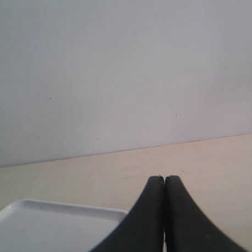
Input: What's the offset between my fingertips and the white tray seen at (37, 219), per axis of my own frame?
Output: 21.5 centimetres to the left, then 25.2 centimetres down, then 28.6 centimetres forward.
